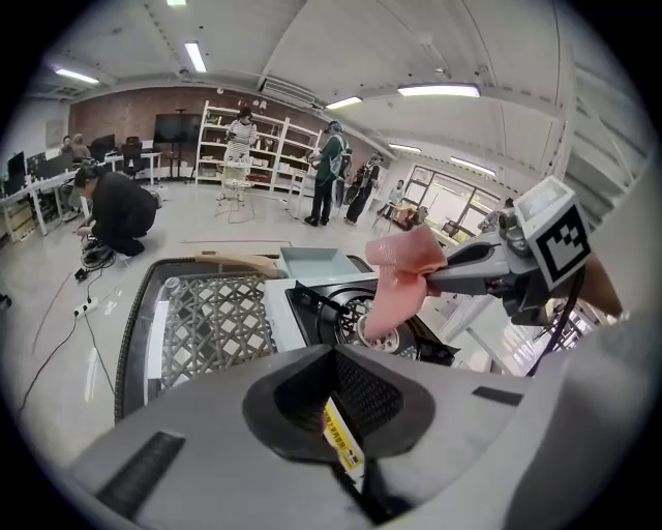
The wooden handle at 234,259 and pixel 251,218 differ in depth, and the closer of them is the wooden handle at 234,259.
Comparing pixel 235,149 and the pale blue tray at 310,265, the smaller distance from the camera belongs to the pale blue tray at 310,265.
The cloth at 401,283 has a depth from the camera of 0.2 m.
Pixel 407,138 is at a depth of 3.7 m.
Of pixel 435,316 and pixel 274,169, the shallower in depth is pixel 435,316.
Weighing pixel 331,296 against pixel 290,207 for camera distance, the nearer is pixel 331,296.
